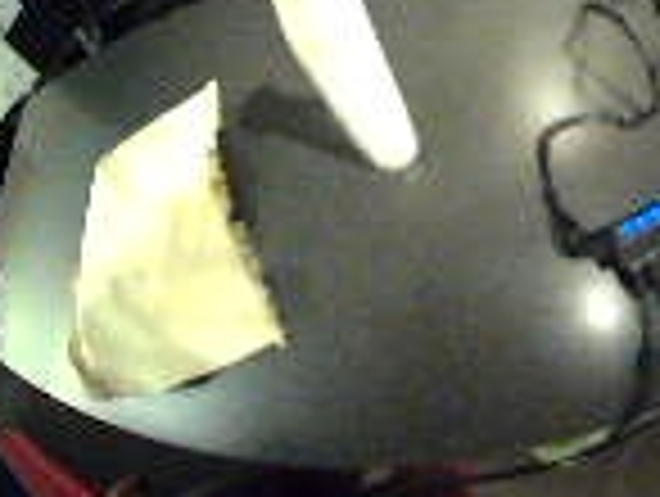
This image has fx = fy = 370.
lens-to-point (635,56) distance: 28.0 centimetres.
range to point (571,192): 29.5 centimetres.
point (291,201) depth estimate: 38.4 centimetres.
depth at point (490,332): 30.1 centimetres.
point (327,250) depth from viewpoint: 36.3 centimetres.
